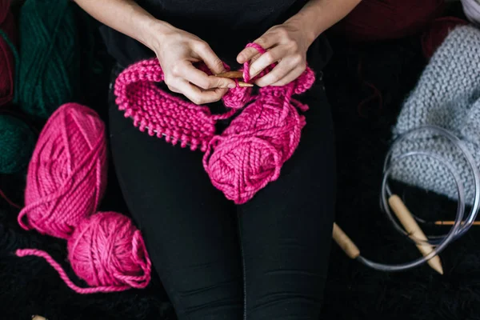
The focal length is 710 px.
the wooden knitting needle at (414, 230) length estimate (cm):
14.5
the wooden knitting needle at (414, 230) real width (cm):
1.9
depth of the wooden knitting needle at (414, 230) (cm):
109.3
